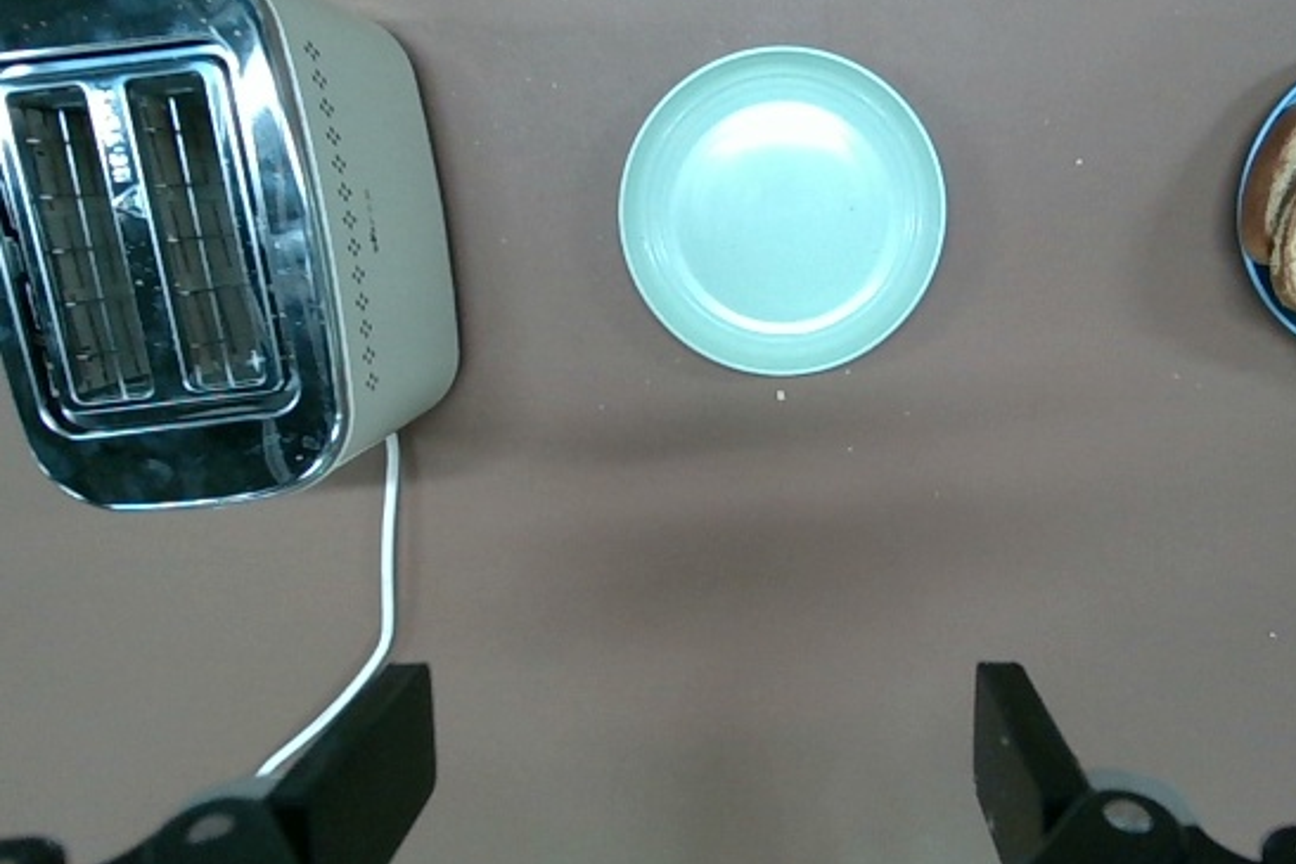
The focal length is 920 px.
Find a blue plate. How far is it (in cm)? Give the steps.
Pixel: (783, 183)
Opposite edges: (781, 48), (781, 375)
Apparent size = 375 − 48 = 327 px
True size ≈ 19.9 cm
Distance from the camera = focal length × true size / apparent size = 920 × 19.9 / 327 = 56.0 cm
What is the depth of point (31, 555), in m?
0.614
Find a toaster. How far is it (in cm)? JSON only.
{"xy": [228, 318], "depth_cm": 42.3}
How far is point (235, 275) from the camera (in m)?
0.430
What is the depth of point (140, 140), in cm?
39.9
